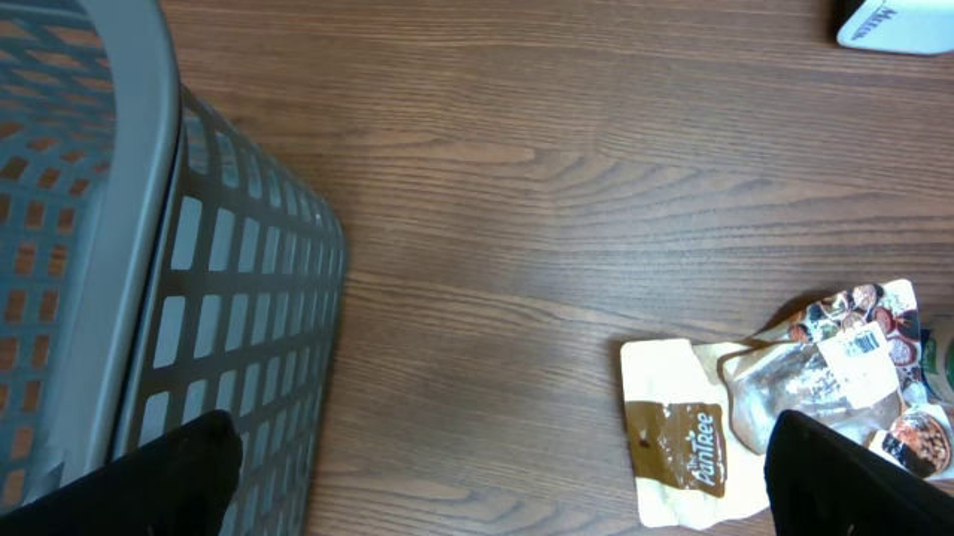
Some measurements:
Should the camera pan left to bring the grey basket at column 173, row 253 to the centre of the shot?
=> Yes
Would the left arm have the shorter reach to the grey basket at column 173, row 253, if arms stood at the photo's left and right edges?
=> Yes
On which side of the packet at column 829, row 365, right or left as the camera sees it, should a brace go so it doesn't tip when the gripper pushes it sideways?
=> Right
